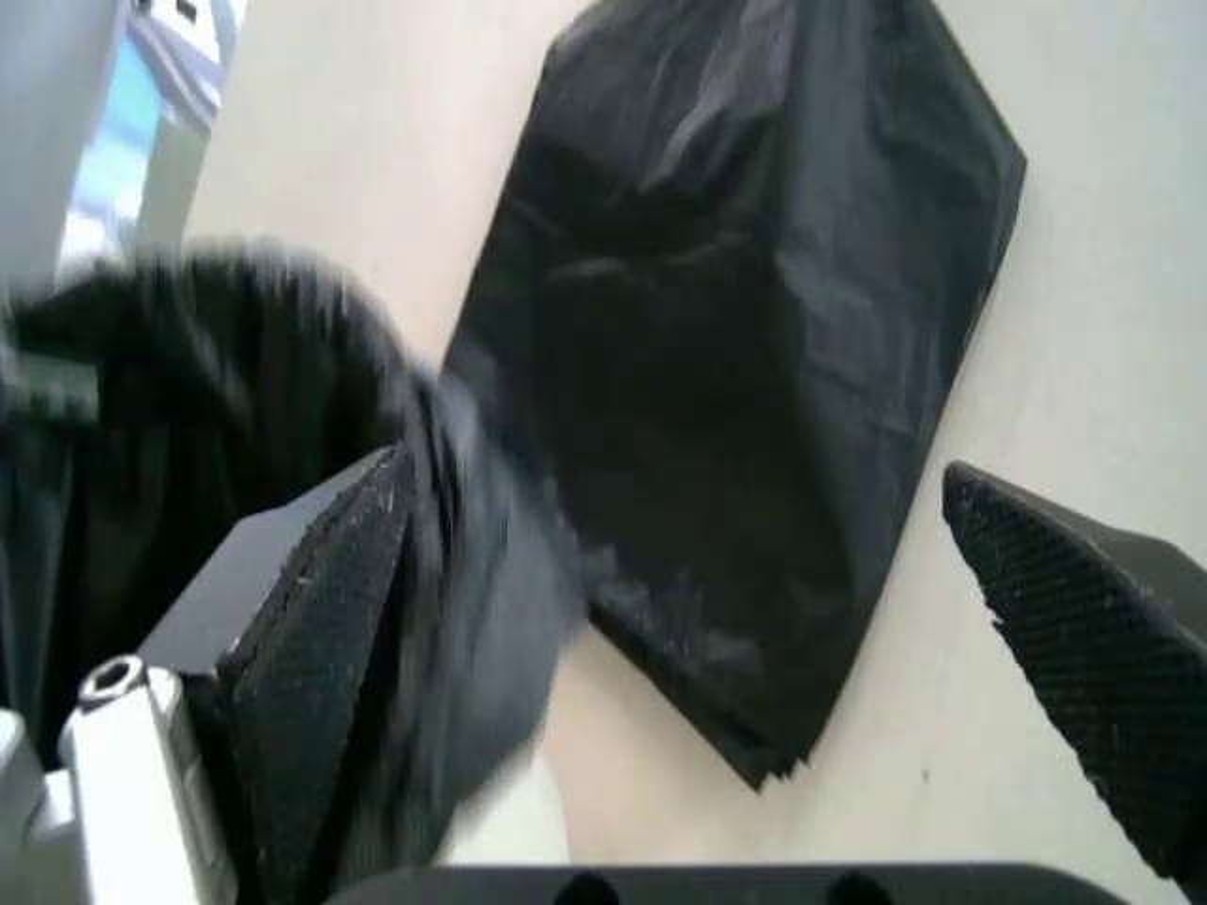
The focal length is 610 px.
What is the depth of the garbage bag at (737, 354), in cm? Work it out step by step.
True span ≈ 29.7 cm
Edge pixels: (480, 261), (934, 426)
Apparent span = √((934 - 480)² + (426 - 261)²) = 483 px
Distance = focal length · true span / apparent span = 610 · 29.7 / 483 = 37.5 cm
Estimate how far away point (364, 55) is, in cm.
54.3
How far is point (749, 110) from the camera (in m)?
0.36
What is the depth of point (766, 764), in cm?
33.2
